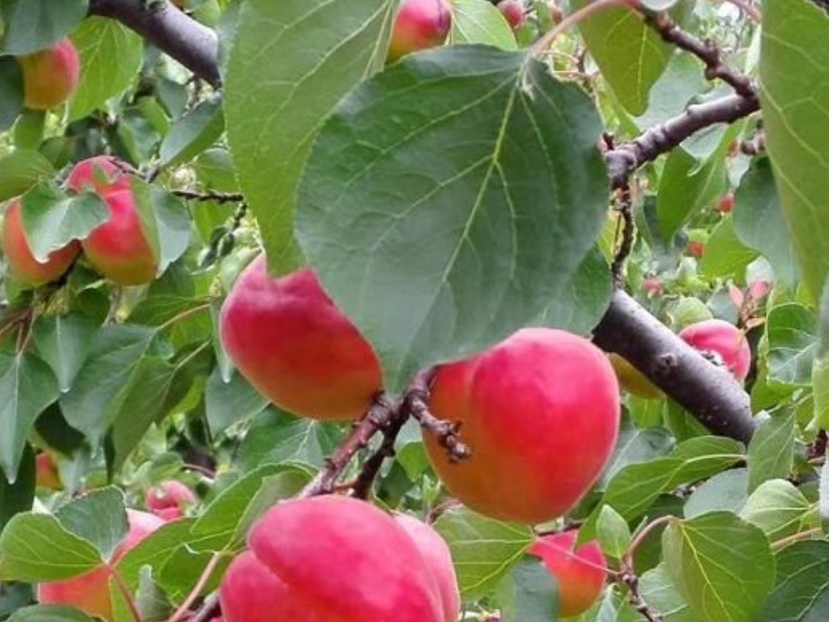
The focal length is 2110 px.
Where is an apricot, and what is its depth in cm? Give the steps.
Pixel: (338, 603)
Opposite edges: (224, 589), (452, 616)
Apparent size = sqrt((452 - 224)^2 + (616 - 589)^2) = 230 px
Actual size: about 5.0 cm
Depth = focal length * actual size / apparent size = 2110 * 5.0 / 230 = 45.9 cm
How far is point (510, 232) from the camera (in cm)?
41.3
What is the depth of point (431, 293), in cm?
40.8
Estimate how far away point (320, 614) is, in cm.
45.2
